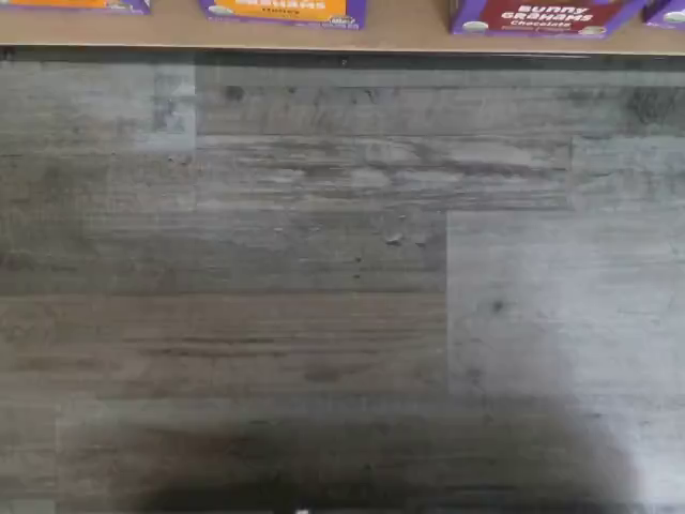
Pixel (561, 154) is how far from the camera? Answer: Approximately 64.6 centimetres
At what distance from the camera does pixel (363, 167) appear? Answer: Approximately 64.1 centimetres
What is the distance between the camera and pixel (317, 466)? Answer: Approximately 64.3 centimetres
